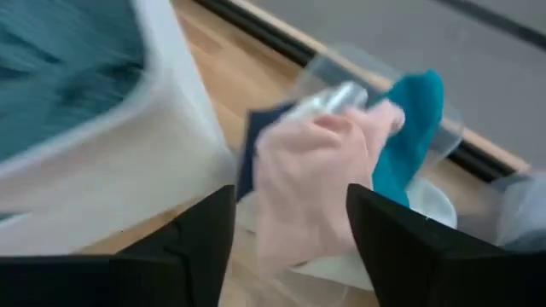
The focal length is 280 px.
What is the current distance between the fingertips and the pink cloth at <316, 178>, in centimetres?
7cm

